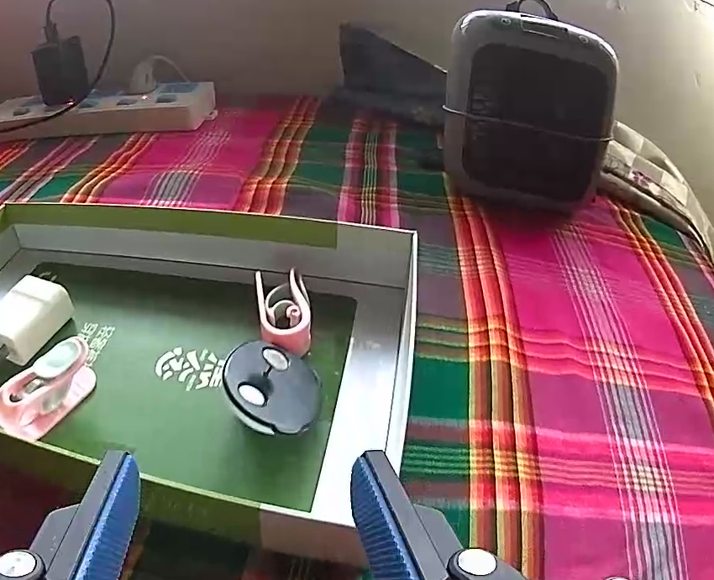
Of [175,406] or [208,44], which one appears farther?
[208,44]

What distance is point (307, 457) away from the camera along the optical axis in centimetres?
18.9

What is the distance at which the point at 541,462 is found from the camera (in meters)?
0.197

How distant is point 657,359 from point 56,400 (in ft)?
0.995

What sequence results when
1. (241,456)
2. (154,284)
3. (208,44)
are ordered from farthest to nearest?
1. (208,44)
2. (154,284)
3. (241,456)

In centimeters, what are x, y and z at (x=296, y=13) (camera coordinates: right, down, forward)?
(-4.7, -28.1, 47.0)

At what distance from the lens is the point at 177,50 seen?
49.3 cm

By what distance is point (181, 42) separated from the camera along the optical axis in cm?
48.8

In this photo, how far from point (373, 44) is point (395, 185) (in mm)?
185

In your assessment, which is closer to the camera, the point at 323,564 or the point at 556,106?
the point at 323,564

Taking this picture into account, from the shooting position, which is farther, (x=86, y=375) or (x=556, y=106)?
(x=556, y=106)

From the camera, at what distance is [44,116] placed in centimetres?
42.3

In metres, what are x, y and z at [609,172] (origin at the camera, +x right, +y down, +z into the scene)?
(0.226, -0.104, 0.409)

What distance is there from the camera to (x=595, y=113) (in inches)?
12.12

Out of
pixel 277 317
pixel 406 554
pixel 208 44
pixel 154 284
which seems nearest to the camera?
pixel 406 554

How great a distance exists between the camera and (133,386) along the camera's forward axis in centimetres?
20.5

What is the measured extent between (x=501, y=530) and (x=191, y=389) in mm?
139

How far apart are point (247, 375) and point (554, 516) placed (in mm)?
132

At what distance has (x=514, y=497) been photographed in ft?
0.603

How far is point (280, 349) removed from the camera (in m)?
0.197

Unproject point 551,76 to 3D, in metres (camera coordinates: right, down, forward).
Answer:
(0.133, -0.138, 0.302)

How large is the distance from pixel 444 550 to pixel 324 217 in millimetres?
259

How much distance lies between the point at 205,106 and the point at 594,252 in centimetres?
36.0
